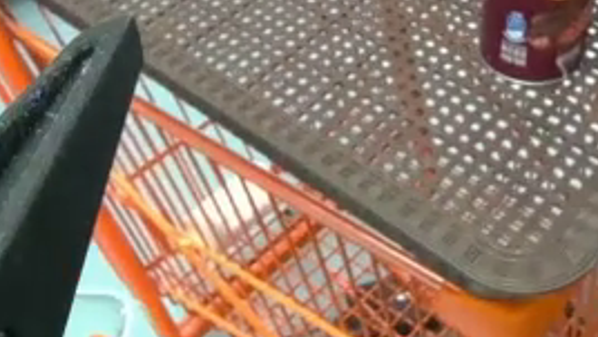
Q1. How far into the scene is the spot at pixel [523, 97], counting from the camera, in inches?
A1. about 16.8 inches

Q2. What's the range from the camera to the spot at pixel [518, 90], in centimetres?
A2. about 43.1 centimetres

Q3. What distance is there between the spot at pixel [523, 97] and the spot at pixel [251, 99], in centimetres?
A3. about 17.5 centimetres

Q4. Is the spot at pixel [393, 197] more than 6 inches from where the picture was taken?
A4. yes

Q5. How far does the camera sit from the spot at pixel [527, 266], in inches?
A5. about 11.1 inches

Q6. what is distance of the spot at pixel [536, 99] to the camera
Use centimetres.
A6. about 42.5 centimetres

